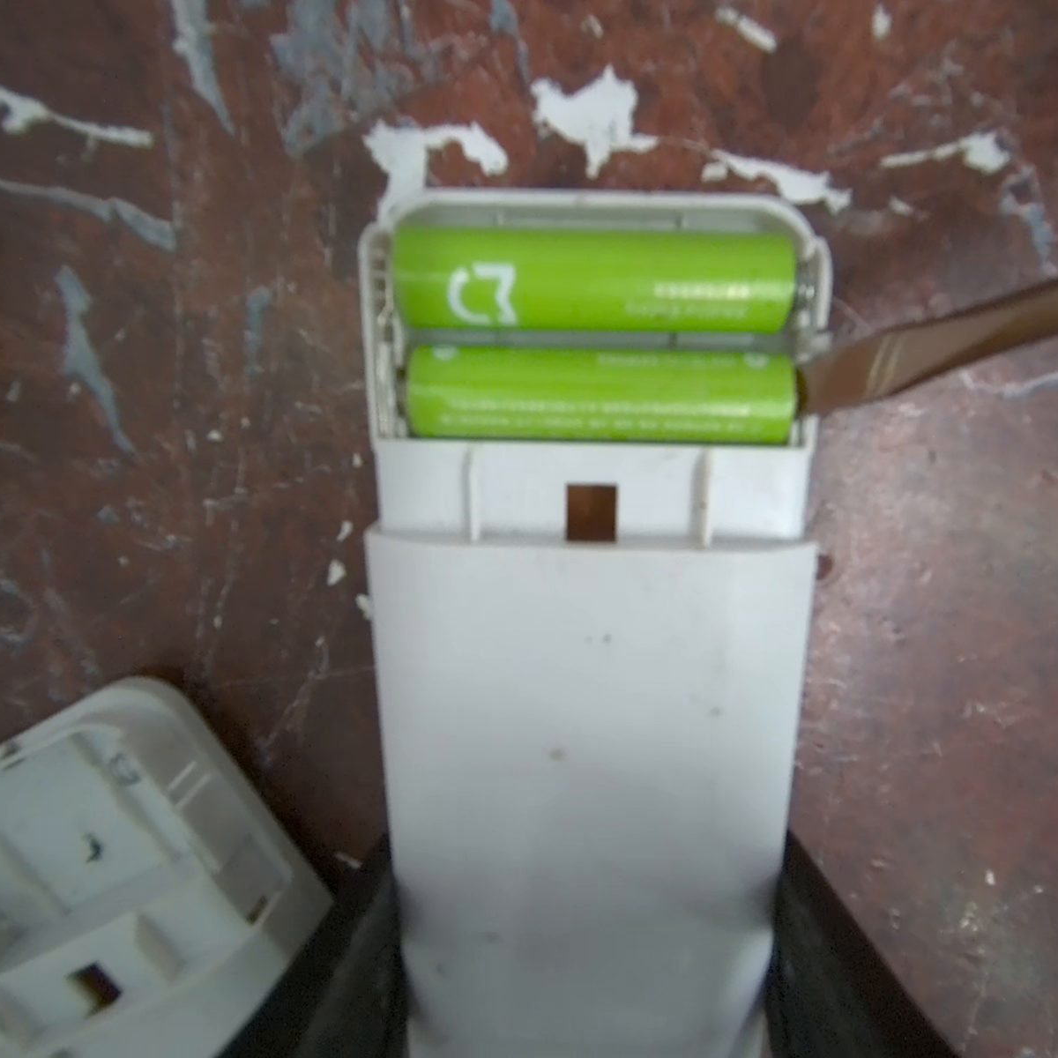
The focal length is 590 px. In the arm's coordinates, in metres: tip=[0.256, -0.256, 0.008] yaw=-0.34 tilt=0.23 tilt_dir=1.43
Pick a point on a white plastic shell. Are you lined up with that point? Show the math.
White plastic shell: at (70, 879)
Where the gripper would land: (589, 871)
Error right in the picture ≈ -0.081 m
Error up in the picture ≈ -0.001 m
Picture right, in the arm's axes = (cos(yaw), sin(yaw)) = (cos(-0.34), sin(-0.34)) = (0.943, -0.333)
Picture up, in the arm's axes = (-sin(yaw), cos(yaw)) = (0.333, 0.943)
Move = error right × picture right + error up × picture up = -0.081 × (0.943, -0.333) + (-0.001) × (0.333, 0.943) = (-0.077, 0.026) m
New position = tip + move = (0.256, -0.256) + (-0.077, 0.026) = (0.179, -0.230) m
Length of the move = √((-0.077)² + 0.026²) = 0.081 m
Lined up (within 0.02 m)? 0.081 ≥ 0.02, so no
